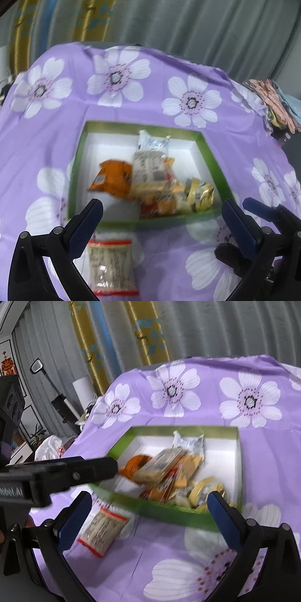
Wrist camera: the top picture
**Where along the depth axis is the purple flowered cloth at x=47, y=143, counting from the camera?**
Approx. 27.8 cm

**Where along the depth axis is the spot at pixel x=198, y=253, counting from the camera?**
Approx. 19.8 cm

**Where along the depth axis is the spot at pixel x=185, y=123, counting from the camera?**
Approx. 48.5 cm

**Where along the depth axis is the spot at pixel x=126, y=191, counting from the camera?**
Approx. 21.4 cm

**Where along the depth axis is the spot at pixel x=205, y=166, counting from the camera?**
Approx. 31.2 cm

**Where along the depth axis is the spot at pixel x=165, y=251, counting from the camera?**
Approx. 19.7 cm

